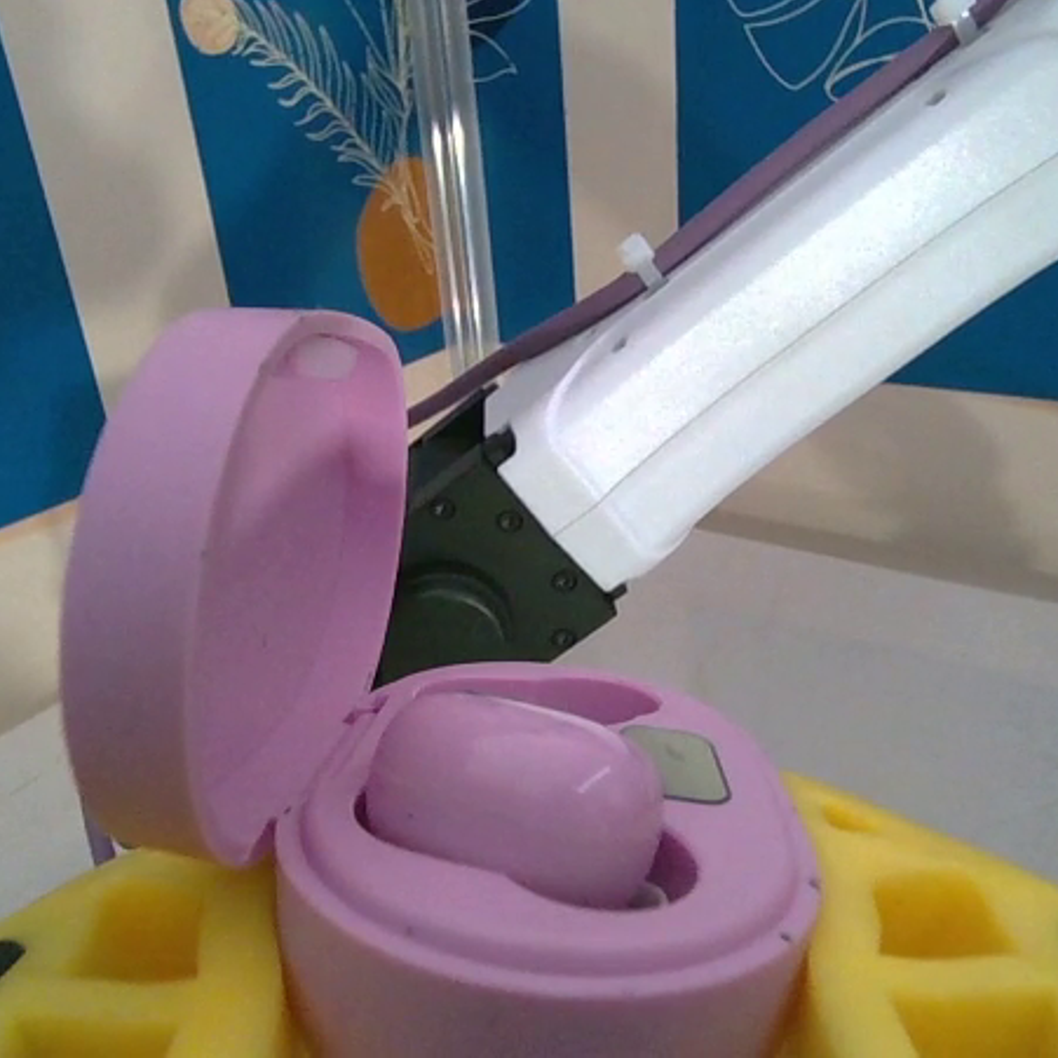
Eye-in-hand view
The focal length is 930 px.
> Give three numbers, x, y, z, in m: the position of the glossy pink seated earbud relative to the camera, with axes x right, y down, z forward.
(0.000, 0.019, 0.057)
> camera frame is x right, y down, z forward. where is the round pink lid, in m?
(-0.022, 0.012, 0.065)
